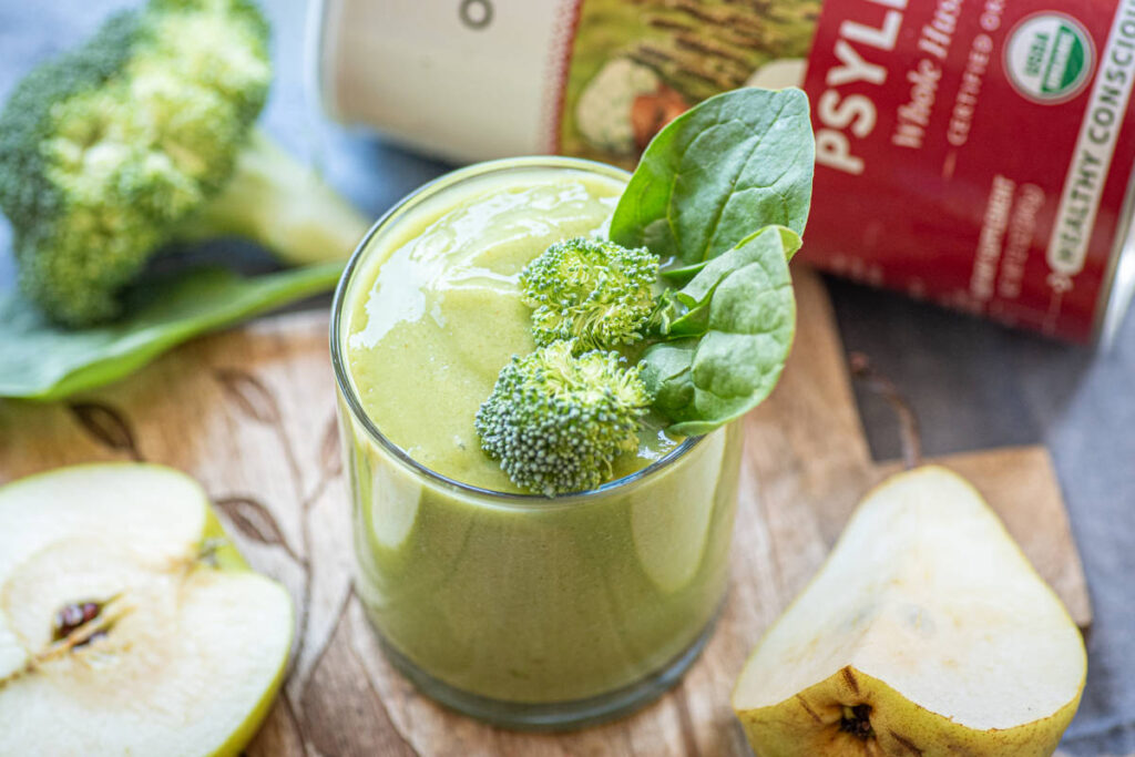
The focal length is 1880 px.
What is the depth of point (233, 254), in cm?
52.0
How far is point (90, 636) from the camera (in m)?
0.41
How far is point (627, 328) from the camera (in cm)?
36.0
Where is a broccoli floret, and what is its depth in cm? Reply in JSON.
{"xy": [562, 417], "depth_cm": 34.2}
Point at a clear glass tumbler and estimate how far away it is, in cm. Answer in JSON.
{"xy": [531, 558], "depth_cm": 36.9}
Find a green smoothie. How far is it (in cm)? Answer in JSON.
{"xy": [509, 545], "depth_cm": 36.7}
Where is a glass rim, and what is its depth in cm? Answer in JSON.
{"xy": [355, 397], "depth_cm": 36.8}
